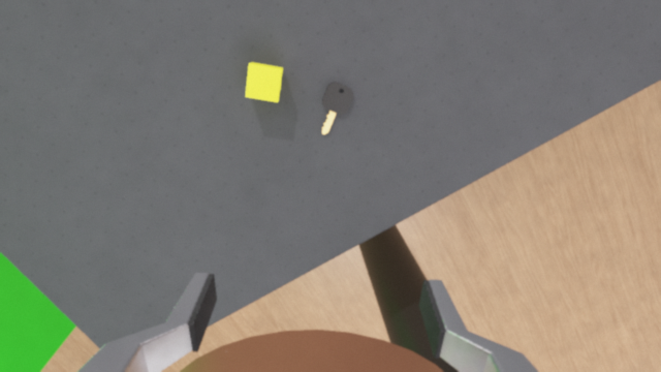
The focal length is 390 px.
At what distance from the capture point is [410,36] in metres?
0.316

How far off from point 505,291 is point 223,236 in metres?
1.133

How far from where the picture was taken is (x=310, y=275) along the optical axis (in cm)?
115.6

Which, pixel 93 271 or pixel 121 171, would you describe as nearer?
pixel 121 171

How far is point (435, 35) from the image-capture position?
317mm

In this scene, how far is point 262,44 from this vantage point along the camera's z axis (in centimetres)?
30.9

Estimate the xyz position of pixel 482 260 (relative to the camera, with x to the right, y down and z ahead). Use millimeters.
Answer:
(467, 229, 1191)

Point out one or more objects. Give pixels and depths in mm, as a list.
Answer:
- key (336, 102): 325 mm
- cube (263, 82): 294 mm

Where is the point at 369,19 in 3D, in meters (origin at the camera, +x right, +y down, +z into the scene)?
(0.031, -0.133, 0.309)

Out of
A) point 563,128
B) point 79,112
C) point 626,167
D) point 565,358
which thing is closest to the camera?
point 79,112

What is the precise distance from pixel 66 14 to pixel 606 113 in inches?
48.52

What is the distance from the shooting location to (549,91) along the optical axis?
0.341 m

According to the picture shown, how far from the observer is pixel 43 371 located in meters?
1.187

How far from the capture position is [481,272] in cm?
120.4

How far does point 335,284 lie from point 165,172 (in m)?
0.907

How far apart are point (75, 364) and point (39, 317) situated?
0.758 metres

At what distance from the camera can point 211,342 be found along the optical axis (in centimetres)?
120.5

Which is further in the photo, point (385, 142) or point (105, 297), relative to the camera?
point (105, 297)
